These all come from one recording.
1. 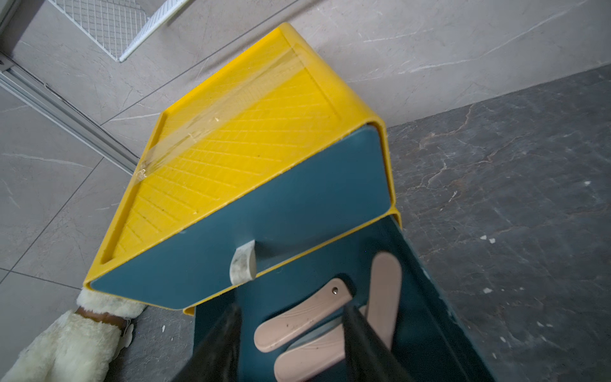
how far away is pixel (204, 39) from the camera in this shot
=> 33.6 centimeters
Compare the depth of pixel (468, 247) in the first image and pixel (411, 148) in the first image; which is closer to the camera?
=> pixel (468, 247) in the first image
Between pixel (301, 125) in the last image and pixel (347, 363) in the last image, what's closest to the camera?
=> pixel (347, 363) in the last image
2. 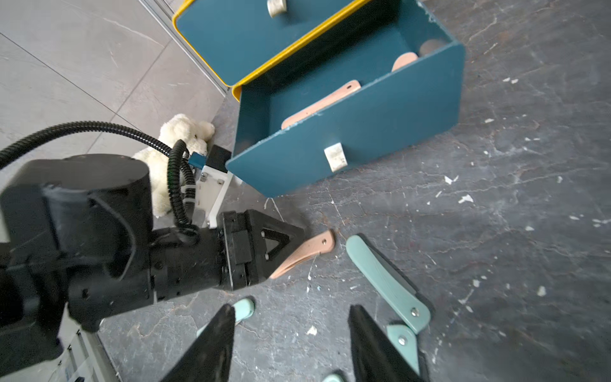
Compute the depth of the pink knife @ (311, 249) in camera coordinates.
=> 26.5 centimeters
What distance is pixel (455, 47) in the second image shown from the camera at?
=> 12.1 centimeters
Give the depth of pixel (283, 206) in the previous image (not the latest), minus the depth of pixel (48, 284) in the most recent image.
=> -2.5 centimeters
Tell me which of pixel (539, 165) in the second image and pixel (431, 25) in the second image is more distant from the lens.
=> pixel (539, 165) in the second image
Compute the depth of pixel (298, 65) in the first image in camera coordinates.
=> 15.2 centimeters
